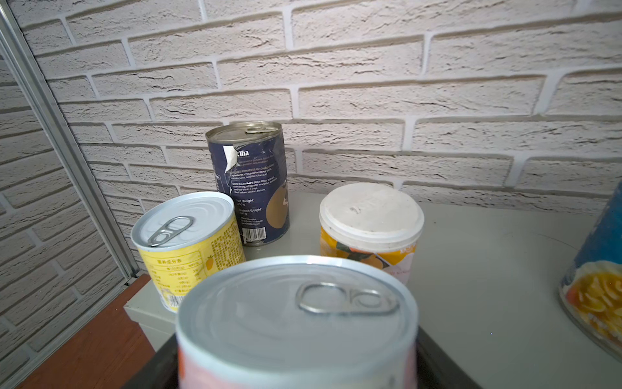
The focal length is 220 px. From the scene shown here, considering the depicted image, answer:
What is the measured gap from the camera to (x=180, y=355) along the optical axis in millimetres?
64

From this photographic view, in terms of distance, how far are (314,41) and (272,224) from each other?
245 millimetres

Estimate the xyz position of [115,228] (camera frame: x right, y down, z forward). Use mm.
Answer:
(-565, 114, 679)

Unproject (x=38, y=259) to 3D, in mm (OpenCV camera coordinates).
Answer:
(-636, 161, 535)

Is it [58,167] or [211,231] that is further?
[58,167]

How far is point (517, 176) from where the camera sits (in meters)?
0.302

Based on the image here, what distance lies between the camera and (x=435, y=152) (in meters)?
0.321

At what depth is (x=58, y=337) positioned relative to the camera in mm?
583

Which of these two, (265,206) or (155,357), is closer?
(155,357)

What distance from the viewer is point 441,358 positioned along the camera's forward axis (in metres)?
0.063

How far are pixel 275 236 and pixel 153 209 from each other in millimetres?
114

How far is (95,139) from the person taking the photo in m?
0.544

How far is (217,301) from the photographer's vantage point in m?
0.083

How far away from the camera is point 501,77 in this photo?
0.262m

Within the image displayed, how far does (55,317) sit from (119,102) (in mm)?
566

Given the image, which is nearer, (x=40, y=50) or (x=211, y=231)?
(x=211, y=231)

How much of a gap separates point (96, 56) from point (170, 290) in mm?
518

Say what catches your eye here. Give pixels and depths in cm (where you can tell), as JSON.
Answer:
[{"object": "peach can", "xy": [370, 229], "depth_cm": 12.8}, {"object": "metal post", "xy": [50, 135], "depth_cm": 53.4}, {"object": "yellow can", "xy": [192, 245], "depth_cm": 14.8}, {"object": "blue can", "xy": [595, 279]}, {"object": "bench", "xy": [488, 269], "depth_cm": 18.7}, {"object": "brick wall", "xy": [336, 84], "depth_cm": 32.1}]
